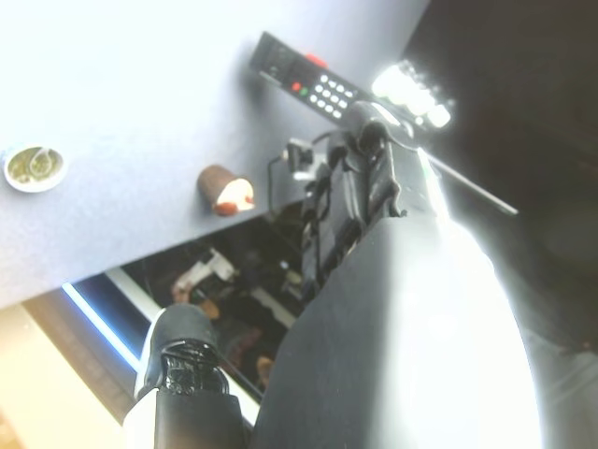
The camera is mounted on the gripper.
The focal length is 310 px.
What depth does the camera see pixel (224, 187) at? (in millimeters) 329
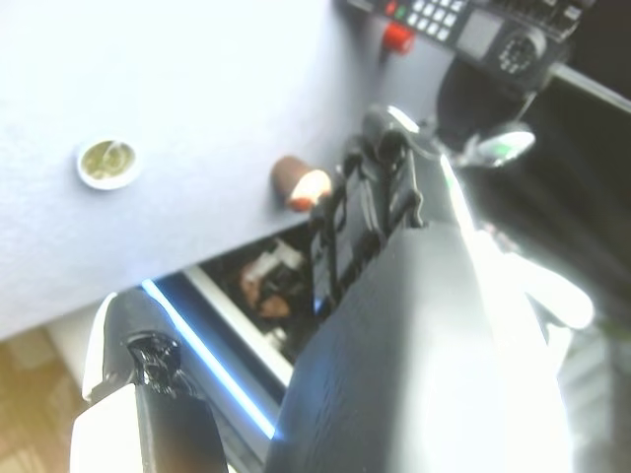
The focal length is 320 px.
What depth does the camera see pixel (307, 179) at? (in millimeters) 321
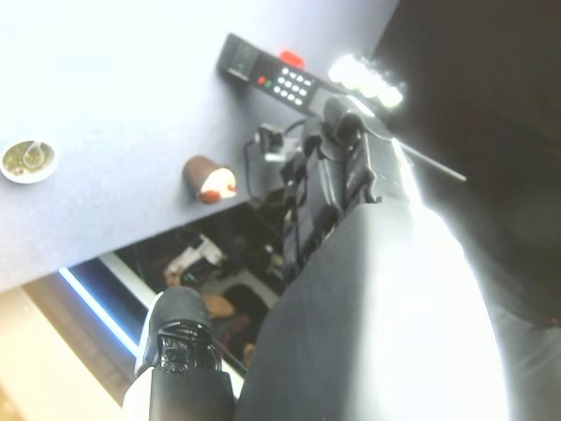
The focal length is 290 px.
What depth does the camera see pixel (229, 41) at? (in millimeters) 300
